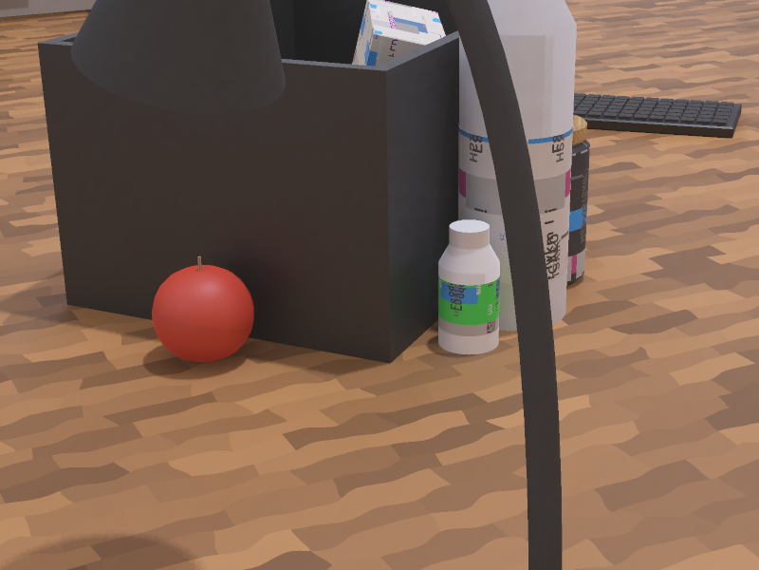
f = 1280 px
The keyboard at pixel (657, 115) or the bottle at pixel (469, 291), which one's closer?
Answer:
The bottle
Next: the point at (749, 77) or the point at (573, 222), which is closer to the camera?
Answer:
The point at (573, 222)
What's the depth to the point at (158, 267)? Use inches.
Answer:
40.2 inches
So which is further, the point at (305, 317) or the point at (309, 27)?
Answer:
The point at (309, 27)
